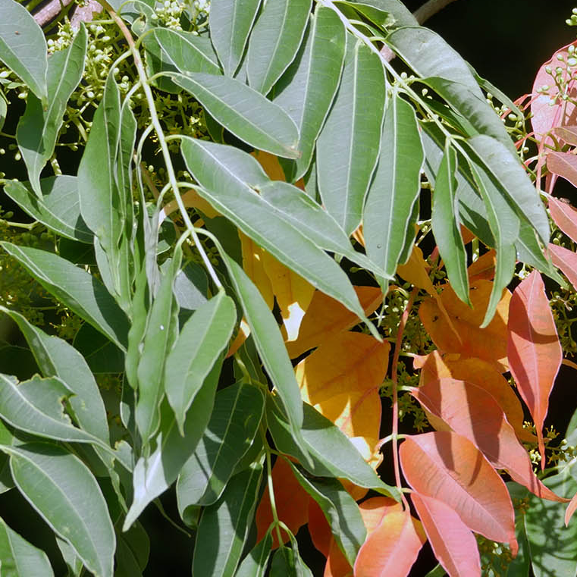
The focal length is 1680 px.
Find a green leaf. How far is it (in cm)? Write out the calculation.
Pixel: (351, 134)
Endpoints: (339, 224), (365, 45)
Apparent size = sqrt((365 - 339)**2 + (224 - 45)**2) = 181 px
True size ~ 6.1 cm
Depth = focal length * true size / apparent size = 1680 * 6.1 / 181 = 56.6 cm
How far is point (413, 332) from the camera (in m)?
0.65
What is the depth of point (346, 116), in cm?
57.1
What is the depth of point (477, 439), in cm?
58.9
